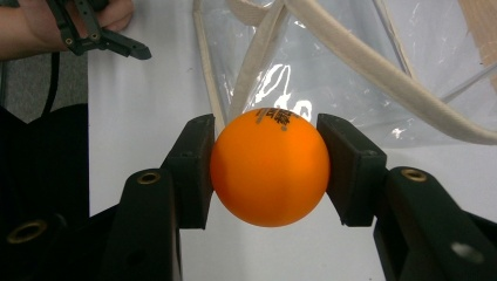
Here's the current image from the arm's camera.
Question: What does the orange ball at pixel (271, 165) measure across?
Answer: 42 millimeters

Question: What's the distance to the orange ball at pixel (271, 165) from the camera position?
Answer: 83 millimeters

